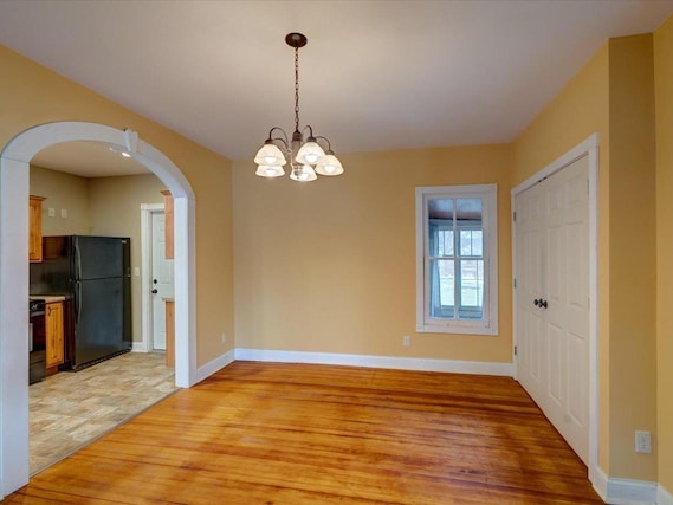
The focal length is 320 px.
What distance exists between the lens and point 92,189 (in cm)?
496

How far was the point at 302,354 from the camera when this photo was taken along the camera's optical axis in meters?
4.16

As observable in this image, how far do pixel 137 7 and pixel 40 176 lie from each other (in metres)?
3.98

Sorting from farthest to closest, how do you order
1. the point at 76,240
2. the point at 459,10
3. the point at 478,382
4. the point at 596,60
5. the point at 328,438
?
the point at 76,240, the point at 478,382, the point at 328,438, the point at 596,60, the point at 459,10

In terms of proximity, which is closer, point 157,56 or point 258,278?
point 157,56

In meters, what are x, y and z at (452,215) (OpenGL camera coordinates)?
(1.40, 0.44, -3.77)

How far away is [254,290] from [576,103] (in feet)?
12.6

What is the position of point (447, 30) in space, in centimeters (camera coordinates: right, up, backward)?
(63, 125, -175)

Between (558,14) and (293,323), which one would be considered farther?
(293,323)

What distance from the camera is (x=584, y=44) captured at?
72.3 inches

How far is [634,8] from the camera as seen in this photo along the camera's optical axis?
1560 mm

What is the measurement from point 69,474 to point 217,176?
3.05m

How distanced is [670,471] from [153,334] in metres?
5.55

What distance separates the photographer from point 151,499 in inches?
75.5

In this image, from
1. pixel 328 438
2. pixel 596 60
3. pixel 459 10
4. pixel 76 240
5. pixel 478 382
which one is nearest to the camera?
pixel 459 10

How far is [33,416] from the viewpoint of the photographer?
290cm

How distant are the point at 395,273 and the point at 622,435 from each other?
245 centimetres

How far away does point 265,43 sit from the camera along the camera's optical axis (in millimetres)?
1894

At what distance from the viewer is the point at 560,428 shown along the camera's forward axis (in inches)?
95.6

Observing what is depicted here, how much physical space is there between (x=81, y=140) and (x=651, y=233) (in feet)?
12.5

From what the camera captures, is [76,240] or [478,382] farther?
[76,240]

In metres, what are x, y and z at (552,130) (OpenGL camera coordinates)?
(1.76, 0.99, -2.50)

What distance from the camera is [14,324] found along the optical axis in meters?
2.03
